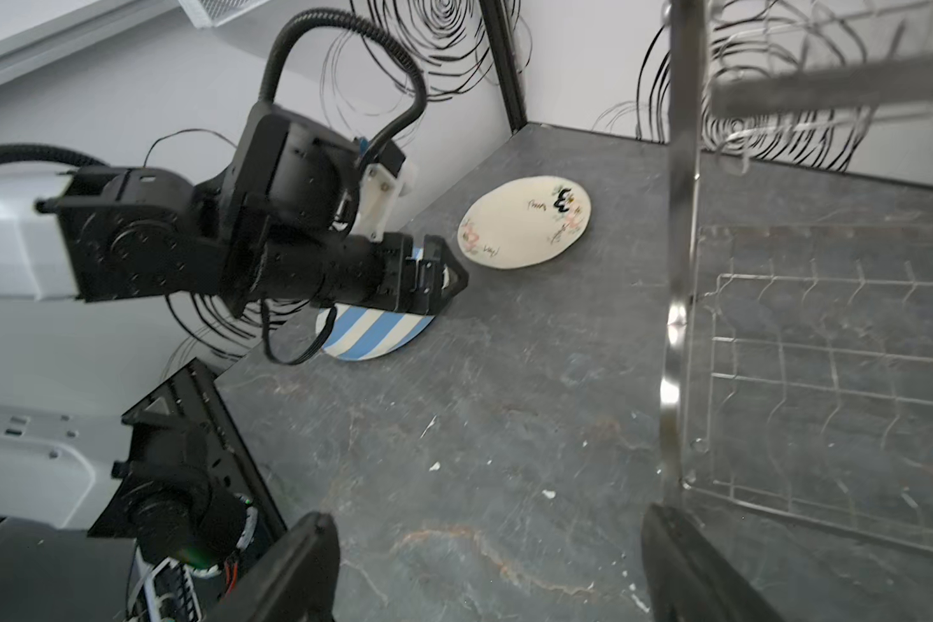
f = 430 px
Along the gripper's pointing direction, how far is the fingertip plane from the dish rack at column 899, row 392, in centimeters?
Moving straight along its axis, the tool tip reaches the level of the dish rack at column 899, row 392 after 21.1cm.
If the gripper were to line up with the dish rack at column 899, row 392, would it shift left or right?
To bring the tool in line with the dish rack at column 899, row 392, nudge it right.
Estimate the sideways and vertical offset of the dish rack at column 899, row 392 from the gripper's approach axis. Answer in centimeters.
The alignment correction needed for the dish rack at column 899, row 392 in gripper coordinates is 34.2cm right and 14.4cm down.
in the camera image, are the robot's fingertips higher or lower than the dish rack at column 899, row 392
The robot's fingertips are lower in the camera image.
